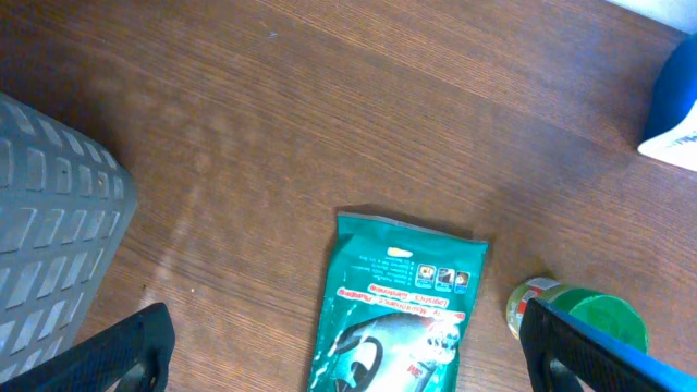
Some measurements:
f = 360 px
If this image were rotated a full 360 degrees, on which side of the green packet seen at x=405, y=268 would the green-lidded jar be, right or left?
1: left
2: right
2

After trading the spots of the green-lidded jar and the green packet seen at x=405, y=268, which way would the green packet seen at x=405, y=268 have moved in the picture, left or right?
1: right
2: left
1

